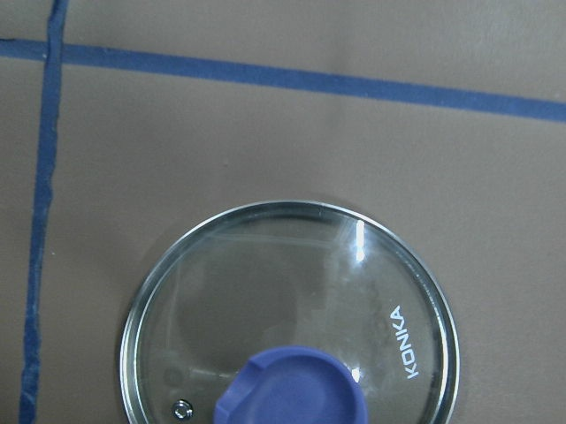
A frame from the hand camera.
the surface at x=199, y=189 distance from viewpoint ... 21 centimeters
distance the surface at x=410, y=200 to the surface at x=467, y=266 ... 5 centimeters
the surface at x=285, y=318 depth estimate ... 22 centimeters
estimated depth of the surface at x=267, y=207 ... 21 centimeters
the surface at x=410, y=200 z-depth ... 21 centimeters
